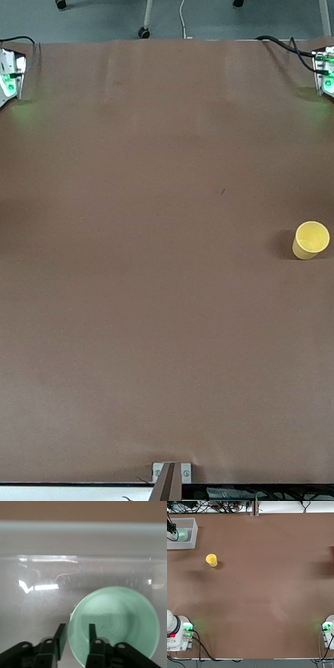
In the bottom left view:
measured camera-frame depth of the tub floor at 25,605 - 22.4 cm.
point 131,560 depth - 22.4 cm.
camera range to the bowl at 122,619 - 22.5 cm.
